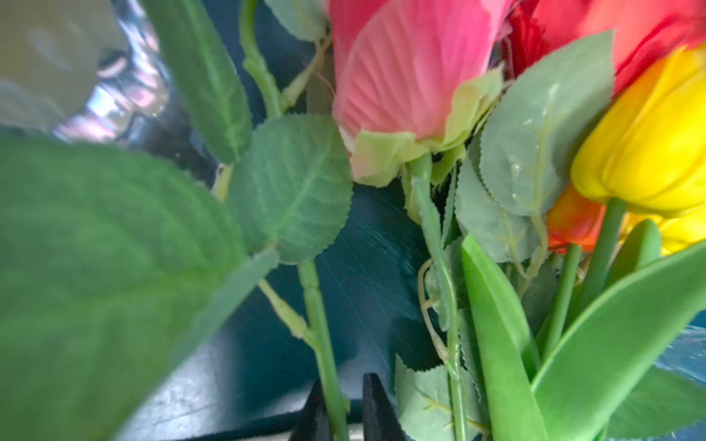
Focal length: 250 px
Of the point at (521, 112) and the point at (357, 245), the one with the larger depth is the point at (357, 245).
Comparing how far the point at (426, 285) and the point at (319, 397) are from the camera, the farther is the point at (426, 285).
In camera coordinates, the rose stem seen at (324, 344) has a depth of 9.0 centimeters.
